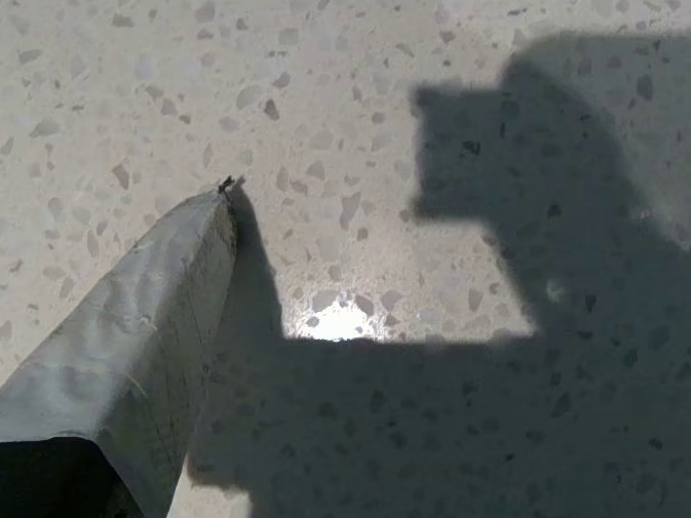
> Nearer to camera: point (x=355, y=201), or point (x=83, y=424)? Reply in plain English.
Looks like point (x=83, y=424).
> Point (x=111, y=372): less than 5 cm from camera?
no
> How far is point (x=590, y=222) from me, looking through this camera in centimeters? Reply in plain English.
Roughly 12.3 cm.
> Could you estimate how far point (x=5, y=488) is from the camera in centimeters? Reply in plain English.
About 7.7 cm.
